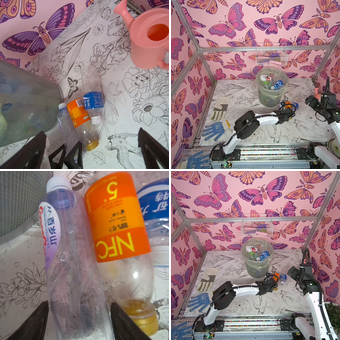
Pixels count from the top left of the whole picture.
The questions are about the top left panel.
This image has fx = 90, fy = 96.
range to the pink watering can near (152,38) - 20.6 centimeters
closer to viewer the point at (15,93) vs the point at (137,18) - The point at (137,18)
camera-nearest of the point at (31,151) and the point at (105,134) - The point at (31,151)
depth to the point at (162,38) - 19.6 centimeters
